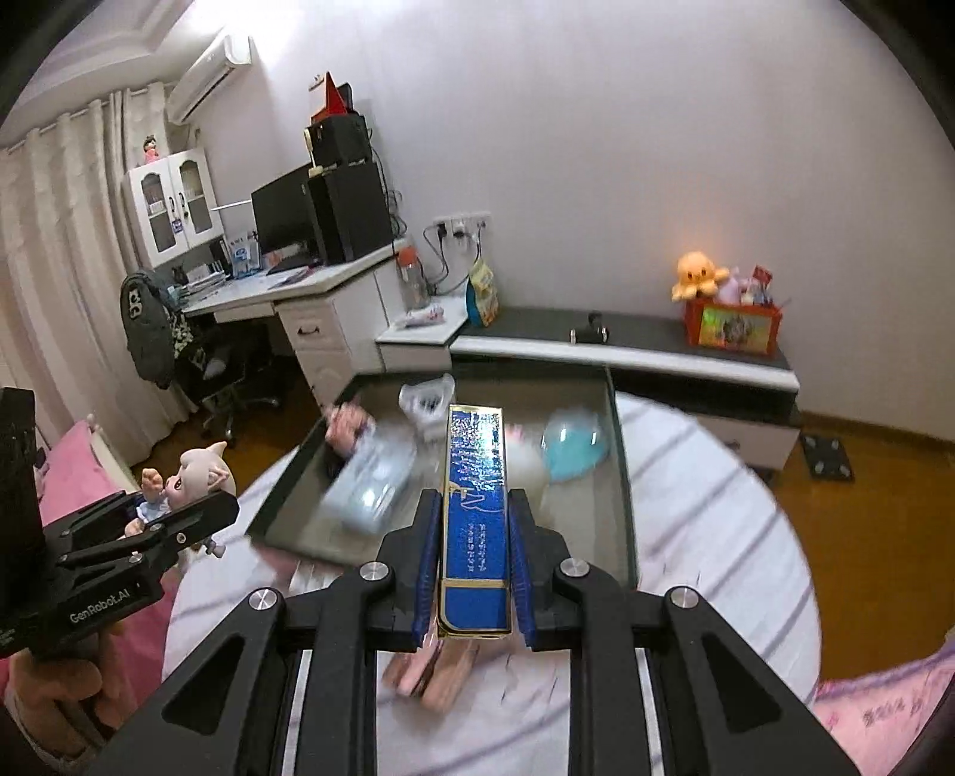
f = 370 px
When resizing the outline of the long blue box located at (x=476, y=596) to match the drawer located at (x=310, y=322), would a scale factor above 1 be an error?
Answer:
No.
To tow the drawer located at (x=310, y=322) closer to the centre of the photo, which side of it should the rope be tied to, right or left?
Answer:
Right.
